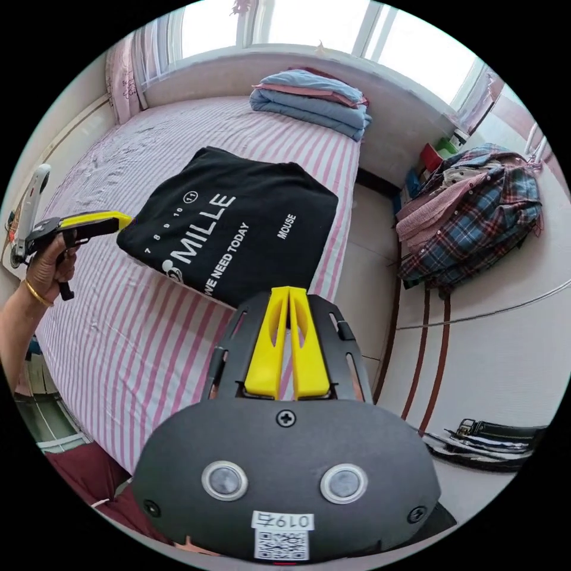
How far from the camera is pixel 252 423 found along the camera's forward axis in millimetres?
42
